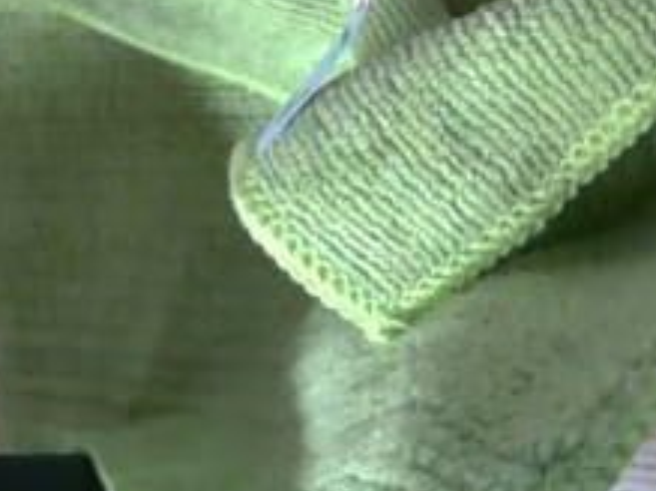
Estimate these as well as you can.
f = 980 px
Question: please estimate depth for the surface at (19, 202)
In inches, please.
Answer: ~10.7 in.

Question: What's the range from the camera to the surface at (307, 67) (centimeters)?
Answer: ~21.3 cm.

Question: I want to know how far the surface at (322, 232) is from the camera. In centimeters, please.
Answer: ~14.5 cm.

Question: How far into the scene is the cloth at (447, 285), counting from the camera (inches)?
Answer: ~5.5 in.

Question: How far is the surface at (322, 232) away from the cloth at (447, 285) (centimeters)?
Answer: ~2.0 cm.

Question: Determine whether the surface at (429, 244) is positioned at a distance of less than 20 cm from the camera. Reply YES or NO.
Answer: YES.

